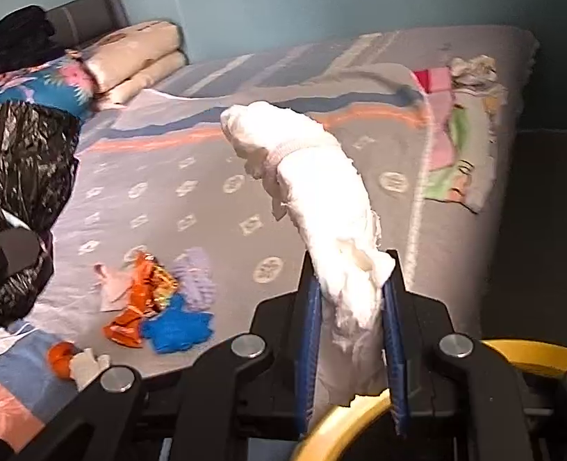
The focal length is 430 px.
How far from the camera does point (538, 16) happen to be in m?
1.23

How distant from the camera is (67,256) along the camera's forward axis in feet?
2.67

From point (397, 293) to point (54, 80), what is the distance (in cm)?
190.6

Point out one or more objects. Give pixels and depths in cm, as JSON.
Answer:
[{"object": "white tissue", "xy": [321, 191], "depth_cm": 12.0}, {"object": "white scrap", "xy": [88, 365], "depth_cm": 48.7}, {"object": "black plastic bag", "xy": [15, 149], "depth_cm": 19.7}, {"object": "orange snack wrapper", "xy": [140, 302], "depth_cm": 57.1}, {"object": "bed", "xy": [221, 214], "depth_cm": 75.2}]

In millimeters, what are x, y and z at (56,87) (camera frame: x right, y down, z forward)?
(-1002, -557, 1584)

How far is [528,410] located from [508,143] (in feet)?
2.86

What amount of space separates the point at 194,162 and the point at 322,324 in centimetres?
88.4

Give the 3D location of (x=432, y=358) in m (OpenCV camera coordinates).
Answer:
(0.030, 0.028, 0.084)

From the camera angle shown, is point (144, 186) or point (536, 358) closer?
point (536, 358)

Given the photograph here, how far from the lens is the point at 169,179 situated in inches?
36.72

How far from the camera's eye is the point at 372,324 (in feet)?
0.36

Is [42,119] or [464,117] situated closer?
[42,119]

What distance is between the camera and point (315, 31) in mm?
1787

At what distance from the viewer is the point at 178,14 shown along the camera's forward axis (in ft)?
7.07

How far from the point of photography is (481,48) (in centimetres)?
116.1

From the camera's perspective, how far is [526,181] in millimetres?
1288

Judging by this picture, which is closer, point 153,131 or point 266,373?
point 266,373
